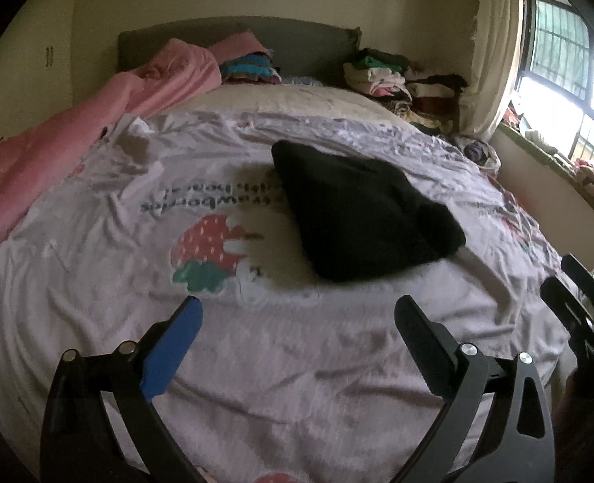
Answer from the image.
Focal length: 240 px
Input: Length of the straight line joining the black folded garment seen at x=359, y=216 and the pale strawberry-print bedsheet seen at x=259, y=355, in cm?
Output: They're about 15.4 cm apart.
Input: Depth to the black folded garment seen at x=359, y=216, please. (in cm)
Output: Depth: 22.4 cm.
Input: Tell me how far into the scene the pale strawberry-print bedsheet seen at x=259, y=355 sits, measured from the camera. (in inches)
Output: 6.4 in or so.
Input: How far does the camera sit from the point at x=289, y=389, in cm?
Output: Around 14.7 cm.
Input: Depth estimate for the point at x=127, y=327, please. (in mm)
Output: Roughly 154 mm from the viewpoint.
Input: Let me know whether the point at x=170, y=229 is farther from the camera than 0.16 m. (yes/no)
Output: Yes.
